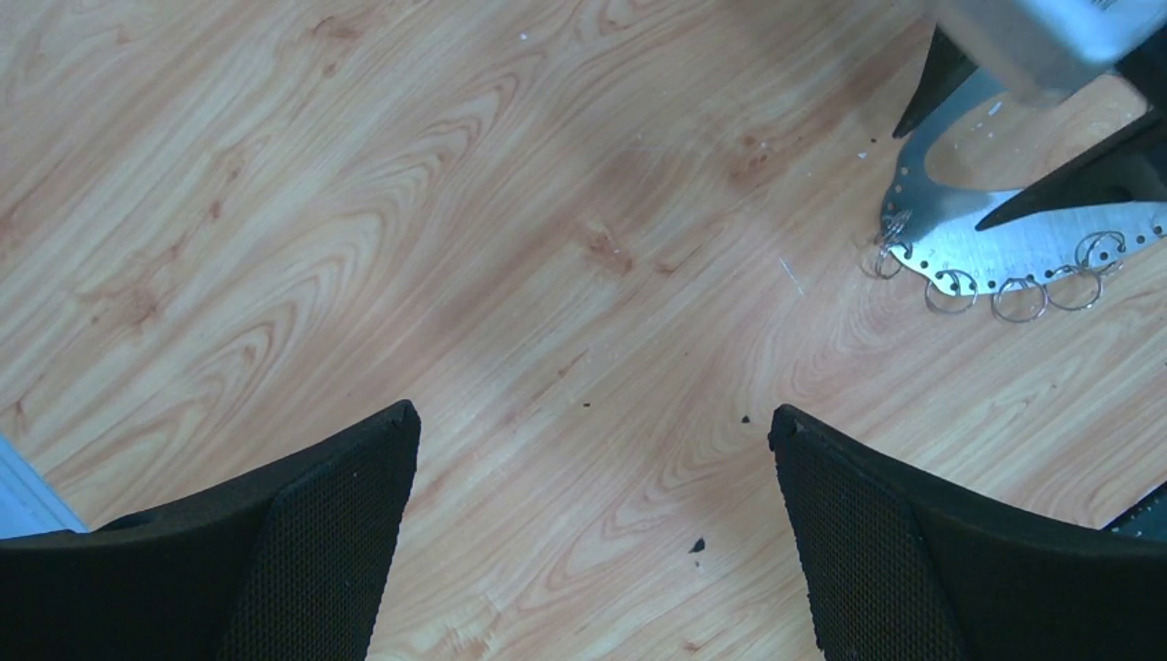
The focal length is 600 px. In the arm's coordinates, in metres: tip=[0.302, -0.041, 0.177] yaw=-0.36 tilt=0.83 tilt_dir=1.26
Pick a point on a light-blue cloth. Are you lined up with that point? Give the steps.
Light-blue cloth: pixel (35, 512)
Spot straight below the gripper: (611, 359)
Gap right in the image ≈ -0.345 m
Gap up in the image ≈ -0.101 m
Image right, in the arm's axes = (cos(yaw), sin(yaw)) = (cos(-0.36), sin(-0.36)) = (0.936, -0.352)
Image up, in the arm's axes = (-sin(yaw), cos(yaw)) = (0.352, 0.936)
Move = gap right × image right + gap up × image up = -0.345 × (0.936, -0.352) + (-0.101) × (0.352, 0.936) = (-0.358, 0.027) m
Goal = tip + move = (0.302, -0.041) + (-0.358, 0.027) = (-0.056, -0.014) m
Length of the move = √((-0.358)² + 0.027²) = 0.359 m
Lined up (within 0.02 m)? 0.359 ≥ 0.02, so no
